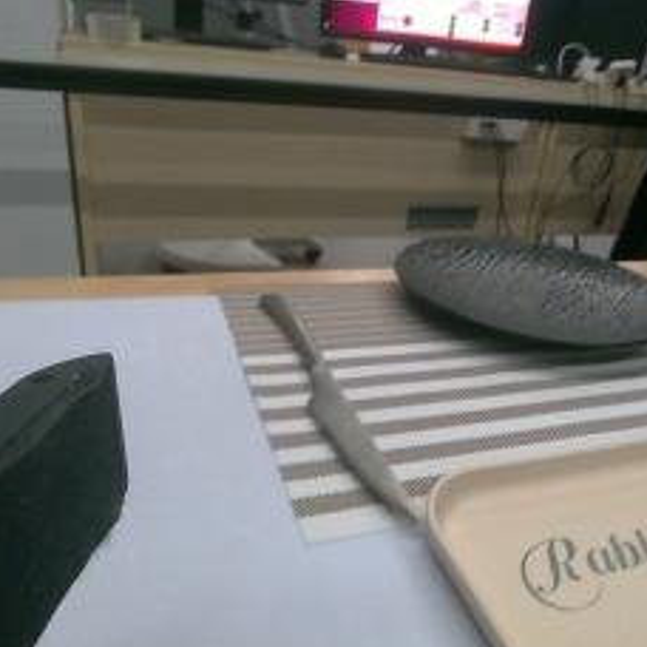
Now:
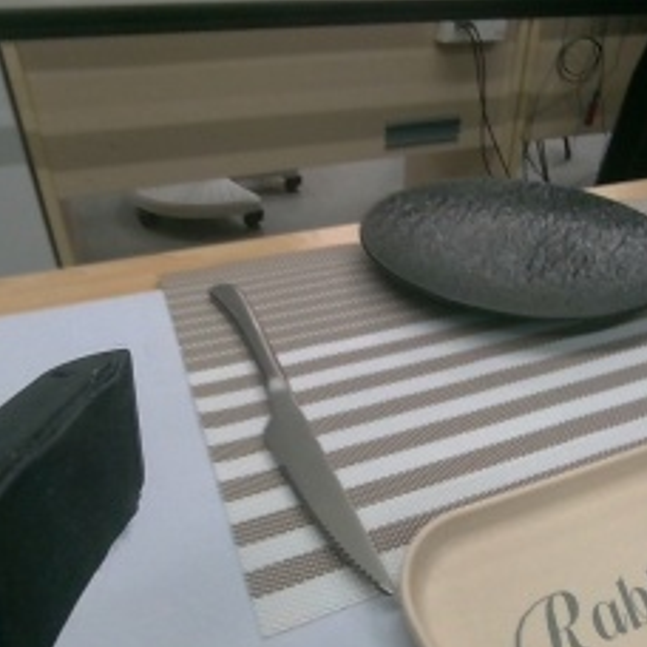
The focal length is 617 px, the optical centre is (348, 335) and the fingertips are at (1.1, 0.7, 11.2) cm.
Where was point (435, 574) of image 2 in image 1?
[453, 515]
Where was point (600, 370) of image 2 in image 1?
[601, 391]
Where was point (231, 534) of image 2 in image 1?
[279, 472]
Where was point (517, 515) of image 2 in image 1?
[526, 480]
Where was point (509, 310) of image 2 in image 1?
[525, 333]
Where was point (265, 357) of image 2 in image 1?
[309, 351]
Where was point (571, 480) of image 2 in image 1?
[574, 460]
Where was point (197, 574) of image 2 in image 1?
[249, 497]
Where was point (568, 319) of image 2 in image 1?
[576, 347]
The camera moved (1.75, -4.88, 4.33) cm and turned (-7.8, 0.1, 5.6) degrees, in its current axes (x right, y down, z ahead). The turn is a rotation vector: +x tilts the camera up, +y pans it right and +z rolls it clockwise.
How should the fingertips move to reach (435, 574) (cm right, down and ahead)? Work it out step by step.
Same point in image 1: (453, 515)
Lens distortion: small
With the camera's turn undone = (453, 515) rotated by (7.8, -0.1, -5.6) degrees = (461, 416)
Parallax in y = 416 − 574 = -158 px
Pixels from centre = 416 − 335 = 81 px
Depth = (focal length × move down − pixels from centre × move ahead) / parallax = (617 × (-4.88) − 81 × 4.33) / (-158) = (-3010.96 − 350.73) / (-158) = -3361.69 / (-158) = 21.3 cm
Right of the camera = (x − centre x) × depth / focal length = (435 − 348) × 21.3 / 617 = 3.0 cm
Down from the camera = (y − centre y) × depth / focal length = (574 − 335) × 21.3 / 617 = 8.3 cm
Offset = (right, down, depth) − fingertips = (3.0, 8.3, 21.3) − (1.1, 0.7, 11.2) = (1.9, 7.6, 10.1) cm
Would closing now pinch that exact spot? no
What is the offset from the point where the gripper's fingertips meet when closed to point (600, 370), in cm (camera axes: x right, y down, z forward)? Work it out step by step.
Same point in image 1: (601, 391)
Lens distortion: small
With the camera's turn undone = (601, 391) rotated by (7.8, -0.1, -5.6) degrees = (600, 282)
Parallax in y = 282 − 370 = -88 px
Pixels from centre = 282 − 335 = -53 px
Depth = (focal length × move down − pixels from centre × move ahead) / parallax = (617 × (-4.88) − (-53) × 4.33) / (-88) = (-3010.96 − (-229.49)) / (-88) = -2781.47 / (-88) = 31.6 cm
Right of the camera = (x − centre x) × depth / focal length = (600 − 348) × 31.6 / 617 = 12.9 cm
Down from the camera = (y − centre y) × depth / focal length = (370 − 335) × 31.6 / 617 = 1.8 cm
Offset = (right, down, depth) − fingertips = (12.9, 1.8, 31.6) − (1.1, 0.7, 11.2) = (11.8, 1.1, 20.4) cm
Would closing now pinch that exact spot? no
